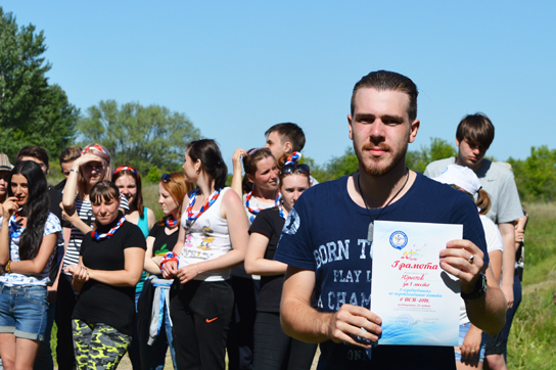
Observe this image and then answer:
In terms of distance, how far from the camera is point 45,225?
18.1 feet

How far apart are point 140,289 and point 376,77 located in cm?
439

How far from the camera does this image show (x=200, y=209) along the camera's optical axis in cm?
533

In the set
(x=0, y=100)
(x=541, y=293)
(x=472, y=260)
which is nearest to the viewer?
(x=472, y=260)

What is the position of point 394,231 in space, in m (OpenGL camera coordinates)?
(0.38, -0.15, -2.23)

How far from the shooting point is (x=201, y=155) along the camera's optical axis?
535 centimetres

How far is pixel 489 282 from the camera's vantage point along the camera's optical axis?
2.37 m

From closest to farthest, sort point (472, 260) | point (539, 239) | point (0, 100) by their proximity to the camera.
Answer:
1. point (472, 260)
2. point (539, 239)
3. point (0, 100)

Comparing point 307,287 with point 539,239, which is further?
point 539,239

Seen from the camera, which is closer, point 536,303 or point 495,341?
point 495,341

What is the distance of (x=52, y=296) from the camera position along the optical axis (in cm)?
590

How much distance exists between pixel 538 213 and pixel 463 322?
129ft

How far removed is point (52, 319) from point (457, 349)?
3491 millimetres

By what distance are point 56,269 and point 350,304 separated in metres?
4.28

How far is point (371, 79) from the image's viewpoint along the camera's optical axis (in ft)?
8.16

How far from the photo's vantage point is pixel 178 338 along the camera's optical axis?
5196 millimetres

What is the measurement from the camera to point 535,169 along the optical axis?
70.3m

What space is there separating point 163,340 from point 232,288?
95 centimetres

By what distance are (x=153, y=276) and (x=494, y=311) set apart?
13.1ft

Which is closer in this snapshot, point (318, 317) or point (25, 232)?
point (318, 317)

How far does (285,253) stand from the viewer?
101 inches

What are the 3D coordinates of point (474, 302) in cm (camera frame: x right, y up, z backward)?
(66, -39, -230)

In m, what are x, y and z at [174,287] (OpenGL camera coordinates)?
(-0.80, -0.79, -5.25)
